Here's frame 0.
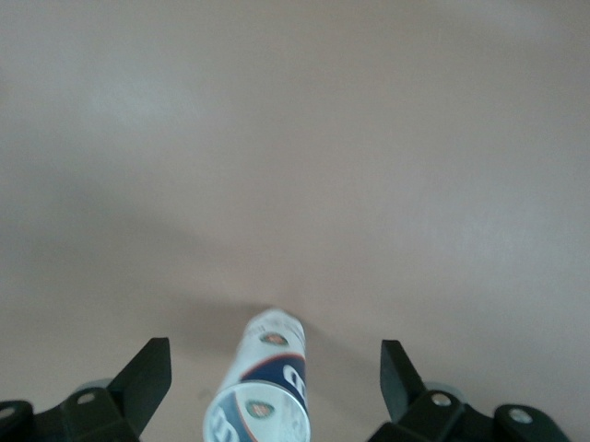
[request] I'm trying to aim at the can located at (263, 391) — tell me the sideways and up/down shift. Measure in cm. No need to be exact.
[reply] left by 1 / down by 6
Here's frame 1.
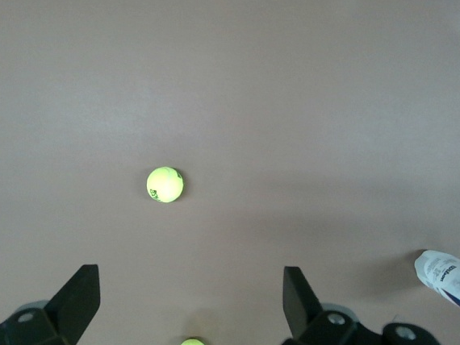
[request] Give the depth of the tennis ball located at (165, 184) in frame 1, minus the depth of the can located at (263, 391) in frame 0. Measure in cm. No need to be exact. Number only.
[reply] 33
